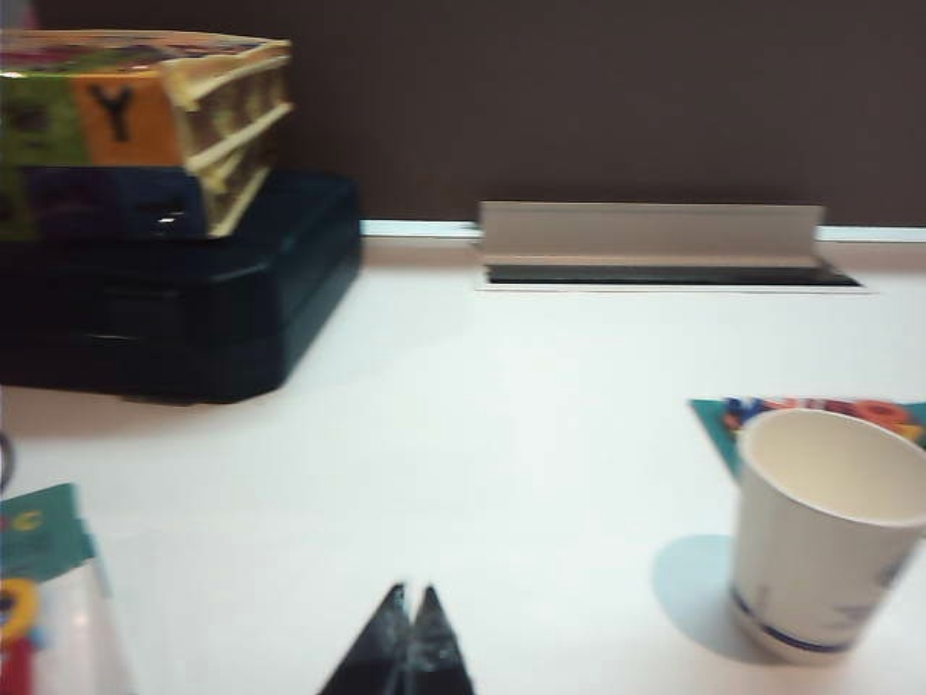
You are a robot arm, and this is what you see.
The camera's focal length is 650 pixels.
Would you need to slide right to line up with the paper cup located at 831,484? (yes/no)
Yes.

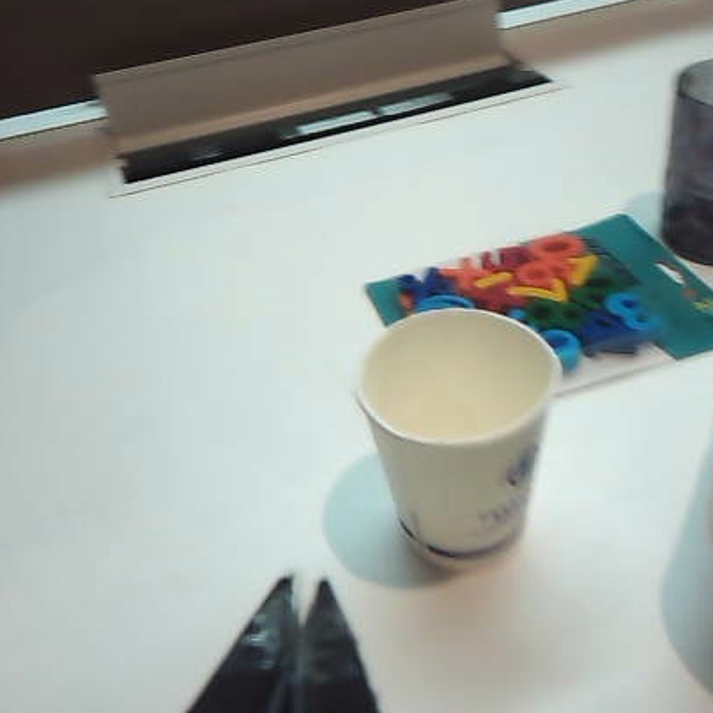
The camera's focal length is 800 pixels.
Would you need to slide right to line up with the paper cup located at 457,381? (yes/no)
Yes.

